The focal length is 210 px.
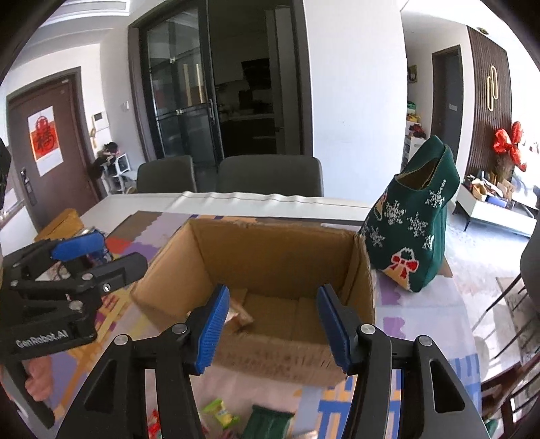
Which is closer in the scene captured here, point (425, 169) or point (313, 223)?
point (425, 169)

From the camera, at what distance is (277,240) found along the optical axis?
0.855ft

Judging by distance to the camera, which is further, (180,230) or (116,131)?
(116,131)

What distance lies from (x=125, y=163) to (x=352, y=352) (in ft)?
7.68

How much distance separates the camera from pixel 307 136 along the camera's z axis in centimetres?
119.7

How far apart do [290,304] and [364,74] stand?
4.143 feet

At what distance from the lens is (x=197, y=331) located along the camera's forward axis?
0.08 m

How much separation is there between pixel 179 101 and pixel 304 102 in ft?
3.49

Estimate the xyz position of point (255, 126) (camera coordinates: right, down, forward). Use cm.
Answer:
(-28.0, -173.3, 306.6)

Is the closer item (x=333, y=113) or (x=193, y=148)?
(x=333, y=113)

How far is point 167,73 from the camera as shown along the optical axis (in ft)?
3.94

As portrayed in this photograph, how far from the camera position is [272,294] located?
33.0cm

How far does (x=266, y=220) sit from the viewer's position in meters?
0.54

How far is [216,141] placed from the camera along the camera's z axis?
1473 millimetres

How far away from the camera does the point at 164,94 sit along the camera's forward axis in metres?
1.33

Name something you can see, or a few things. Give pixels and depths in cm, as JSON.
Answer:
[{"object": "cardboard box", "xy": [270, 257], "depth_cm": 28.1}]

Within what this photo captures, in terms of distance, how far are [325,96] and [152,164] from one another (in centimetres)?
102.7

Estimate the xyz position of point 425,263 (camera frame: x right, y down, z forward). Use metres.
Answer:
(0.243, 0.050, 0.266)
